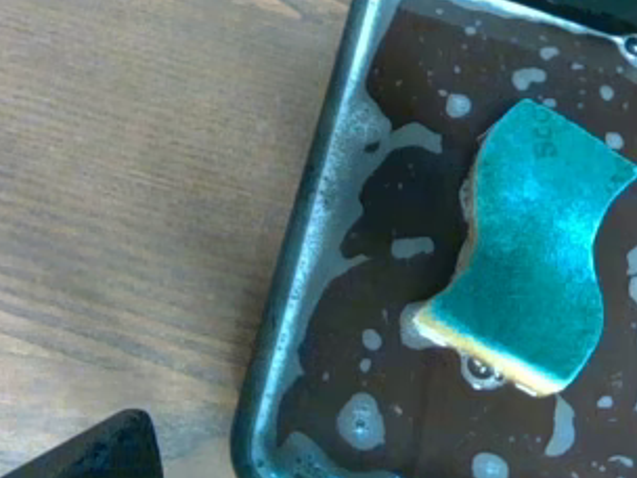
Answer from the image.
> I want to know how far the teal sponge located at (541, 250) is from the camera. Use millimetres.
276 mm
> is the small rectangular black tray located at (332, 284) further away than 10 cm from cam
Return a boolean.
true
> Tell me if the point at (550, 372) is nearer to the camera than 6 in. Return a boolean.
false
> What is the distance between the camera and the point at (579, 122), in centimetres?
32.1 cm
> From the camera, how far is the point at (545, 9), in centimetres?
33.6 cm
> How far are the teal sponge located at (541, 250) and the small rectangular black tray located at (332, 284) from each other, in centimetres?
8.9 cm
